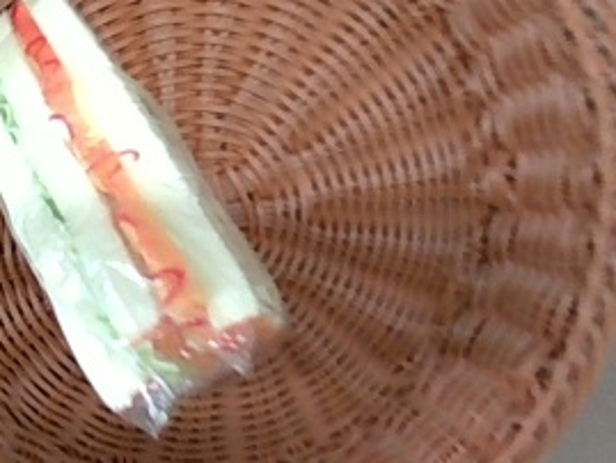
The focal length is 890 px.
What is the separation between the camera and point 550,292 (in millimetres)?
327

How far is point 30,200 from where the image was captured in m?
0.256

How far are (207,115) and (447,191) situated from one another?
94 millimetres

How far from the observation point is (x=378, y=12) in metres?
0.331

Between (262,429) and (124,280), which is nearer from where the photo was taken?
(124,280)

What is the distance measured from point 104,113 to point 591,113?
158 millimetres

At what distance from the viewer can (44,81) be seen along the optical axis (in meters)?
0.269

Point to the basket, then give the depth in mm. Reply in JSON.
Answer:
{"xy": [461, 122], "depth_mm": 342}

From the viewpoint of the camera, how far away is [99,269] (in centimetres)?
23.5

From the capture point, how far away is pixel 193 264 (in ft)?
0.758

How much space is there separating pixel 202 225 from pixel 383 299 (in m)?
0.128

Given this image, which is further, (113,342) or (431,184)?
(431,184)

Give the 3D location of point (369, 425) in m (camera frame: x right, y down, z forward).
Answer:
(0.025, 0.078, 0.357)

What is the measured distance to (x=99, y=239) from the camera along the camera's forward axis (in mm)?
239

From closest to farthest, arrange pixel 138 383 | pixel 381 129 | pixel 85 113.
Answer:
pixel 138 383
pixel 85 113
pixel 381 129

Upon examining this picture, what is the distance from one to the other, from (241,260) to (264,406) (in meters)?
0.126

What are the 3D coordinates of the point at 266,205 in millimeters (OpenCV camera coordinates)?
(-16, -9, 338)

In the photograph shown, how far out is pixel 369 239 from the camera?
34.4cm
